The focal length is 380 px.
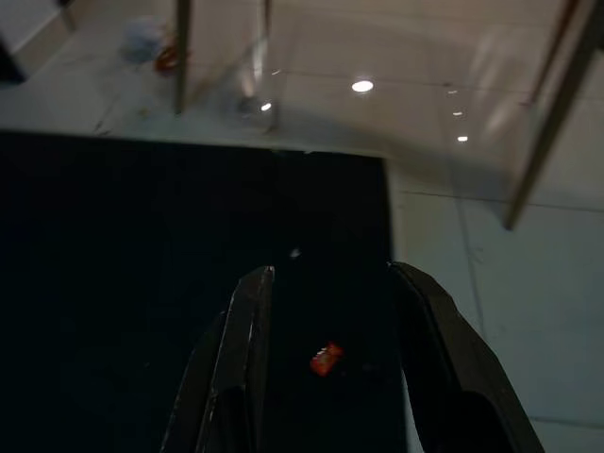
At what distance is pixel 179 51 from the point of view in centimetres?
103.4

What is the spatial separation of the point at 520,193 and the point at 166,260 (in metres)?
0.852

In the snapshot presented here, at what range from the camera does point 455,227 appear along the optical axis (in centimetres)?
96.1

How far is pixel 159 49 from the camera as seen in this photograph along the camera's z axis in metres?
1.369

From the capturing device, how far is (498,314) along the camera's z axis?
842 mm

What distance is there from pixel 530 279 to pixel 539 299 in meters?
0.048

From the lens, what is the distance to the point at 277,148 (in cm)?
109.9

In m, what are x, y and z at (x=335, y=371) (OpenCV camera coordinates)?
(0.065, 0.290, 0.743)

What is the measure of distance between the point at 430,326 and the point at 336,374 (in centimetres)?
71.3

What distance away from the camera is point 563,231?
0.961 metres

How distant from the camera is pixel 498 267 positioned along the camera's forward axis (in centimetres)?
90.1

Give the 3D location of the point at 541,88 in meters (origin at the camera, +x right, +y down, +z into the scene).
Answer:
(0.772, -0.432, 1.231)

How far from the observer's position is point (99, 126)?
1.146m

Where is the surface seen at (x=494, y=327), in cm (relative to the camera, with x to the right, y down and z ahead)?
(41.8, 22.9, 82.7)

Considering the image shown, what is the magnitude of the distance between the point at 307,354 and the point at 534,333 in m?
0.495

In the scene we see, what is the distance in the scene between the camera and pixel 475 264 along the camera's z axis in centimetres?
90.5

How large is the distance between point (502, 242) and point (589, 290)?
0.206 m
